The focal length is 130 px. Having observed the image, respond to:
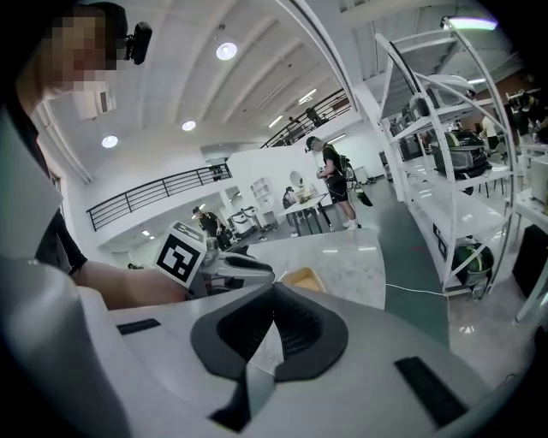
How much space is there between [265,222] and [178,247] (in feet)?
15.776

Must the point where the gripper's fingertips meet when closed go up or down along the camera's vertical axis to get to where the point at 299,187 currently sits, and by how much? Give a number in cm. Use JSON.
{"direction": "up", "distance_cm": 113.0}

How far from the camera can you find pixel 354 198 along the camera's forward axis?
357.9cm

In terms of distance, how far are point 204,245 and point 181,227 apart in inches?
1.96

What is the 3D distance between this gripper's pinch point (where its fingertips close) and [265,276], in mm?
108

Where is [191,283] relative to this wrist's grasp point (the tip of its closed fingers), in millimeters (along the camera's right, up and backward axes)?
(-114, -37, -50)

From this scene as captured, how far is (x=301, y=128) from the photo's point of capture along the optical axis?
4.739 m

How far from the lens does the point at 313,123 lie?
4588mm

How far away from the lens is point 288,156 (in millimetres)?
3886

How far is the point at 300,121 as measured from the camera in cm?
482.6

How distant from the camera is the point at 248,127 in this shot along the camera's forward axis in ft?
23.530

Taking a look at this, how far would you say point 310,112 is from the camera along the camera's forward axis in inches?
163.79

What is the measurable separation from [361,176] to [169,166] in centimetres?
783.6

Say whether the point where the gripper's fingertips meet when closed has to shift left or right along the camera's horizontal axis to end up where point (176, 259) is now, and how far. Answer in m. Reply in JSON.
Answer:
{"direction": "left", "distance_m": 0.127}

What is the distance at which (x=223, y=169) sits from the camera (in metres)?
6.019

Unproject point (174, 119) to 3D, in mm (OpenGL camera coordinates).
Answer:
(-4362, 4375, -3850)

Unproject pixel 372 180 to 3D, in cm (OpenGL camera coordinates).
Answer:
(388.0, 161.6, -441.0)

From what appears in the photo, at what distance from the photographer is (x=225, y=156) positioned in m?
6.496

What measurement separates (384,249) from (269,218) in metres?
4.001

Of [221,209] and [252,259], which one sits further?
[221,209]

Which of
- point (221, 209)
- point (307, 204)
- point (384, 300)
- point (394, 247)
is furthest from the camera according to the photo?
point (221, 209)

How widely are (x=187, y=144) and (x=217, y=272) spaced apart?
690.2 cm

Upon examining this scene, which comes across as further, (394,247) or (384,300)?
(394,247)

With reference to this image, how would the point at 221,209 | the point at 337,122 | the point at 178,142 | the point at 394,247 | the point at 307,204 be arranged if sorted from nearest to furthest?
the point at 394,247
the point at 307,204
the point at 337,122
the point at 178,142
the point at 221,209

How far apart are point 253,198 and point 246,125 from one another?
5.241m

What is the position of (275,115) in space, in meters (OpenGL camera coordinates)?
(-0.030, 6.675, -6.835)

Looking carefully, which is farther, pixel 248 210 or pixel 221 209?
pixel 221 209
